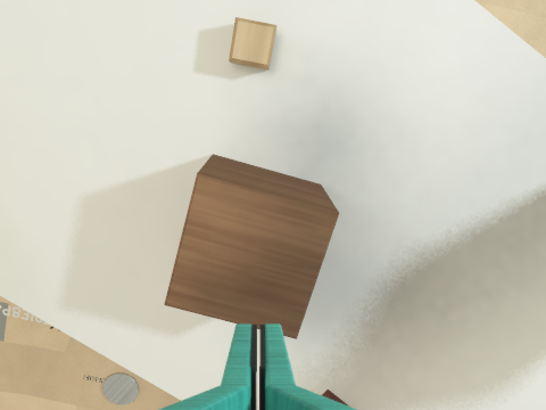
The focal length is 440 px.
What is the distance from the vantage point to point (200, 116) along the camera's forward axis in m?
0.23

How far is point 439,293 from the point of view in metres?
0.25

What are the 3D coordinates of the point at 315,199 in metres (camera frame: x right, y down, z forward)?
(0.018, -0.002, 0.191)

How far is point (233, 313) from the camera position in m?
0.19

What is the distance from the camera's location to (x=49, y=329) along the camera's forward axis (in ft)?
0.83

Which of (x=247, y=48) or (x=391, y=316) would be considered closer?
(x=247, y=48)

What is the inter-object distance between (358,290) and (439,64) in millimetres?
128

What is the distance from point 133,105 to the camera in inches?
8.78

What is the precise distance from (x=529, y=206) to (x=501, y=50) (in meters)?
0.08

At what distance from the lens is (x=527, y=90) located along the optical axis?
0.742ft

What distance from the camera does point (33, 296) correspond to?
24.8 cm

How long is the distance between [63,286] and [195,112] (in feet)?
0.41

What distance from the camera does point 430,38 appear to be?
0.718 ft

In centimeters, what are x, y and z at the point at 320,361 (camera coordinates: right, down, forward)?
(2.8, 9.3, 26.2)

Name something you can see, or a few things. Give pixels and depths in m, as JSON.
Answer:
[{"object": "coin", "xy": [121, 388], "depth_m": 0.262}, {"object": "cube", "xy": [251, 245], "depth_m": 0.180}, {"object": "block", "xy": [253, 43], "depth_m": 0.199}]

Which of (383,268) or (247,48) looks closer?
(247,48)

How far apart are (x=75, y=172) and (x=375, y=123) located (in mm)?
161

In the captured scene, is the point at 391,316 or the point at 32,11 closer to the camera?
the point at 32,11
